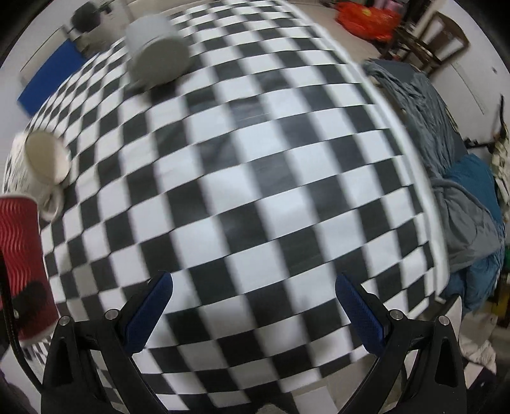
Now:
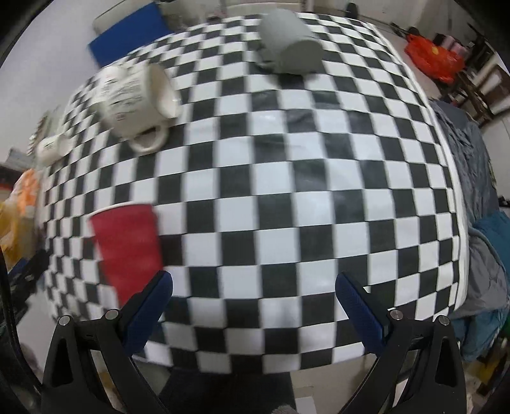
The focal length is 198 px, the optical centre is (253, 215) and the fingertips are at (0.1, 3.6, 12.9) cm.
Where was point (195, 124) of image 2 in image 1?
[81, 179]
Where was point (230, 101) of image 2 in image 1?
[106, 142]
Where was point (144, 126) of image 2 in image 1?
[42, 196]
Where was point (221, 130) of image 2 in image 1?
[100, 179]
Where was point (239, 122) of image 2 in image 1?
[115, 163]
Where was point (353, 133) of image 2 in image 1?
[237, 129]
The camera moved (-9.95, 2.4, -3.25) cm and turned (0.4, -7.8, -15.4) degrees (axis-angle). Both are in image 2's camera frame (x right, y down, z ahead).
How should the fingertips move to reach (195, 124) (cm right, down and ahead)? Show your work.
Same point in image 1: (81, 179)
Lens distortion: too large to triangulate
Depth by eye ≈ 24.5 cm
Right of the camera ≈ -8.0 cm
Down from the camera ≈ -12.6 cm
From the fingertips = (right, down, depth) − fingertips = (-8.0, -12.6, 24.5) − (0.1, 3.6, 12.9) = (-8.1, -16.2, 11.6) cm
If I closed now, would that point be between the fingertips? no
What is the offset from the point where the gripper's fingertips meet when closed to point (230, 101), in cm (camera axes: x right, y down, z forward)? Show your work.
Same point in image 1: (106, 142)
Lens distortion: too large to triangulate
Depth by eye ≈ 24.5 cm
Right of the camera ≈ -3.2 cm
Down from the camera ≈ -16.1 cm
From the fingertips = (right, down, depth) − fingertips = (-3.2, -16.1, 24.5) − (0.1, 3.6, 12.9) = (-3.3, -19.7, 11.6) cm
If I closed now, would that point be between the fingertips? no
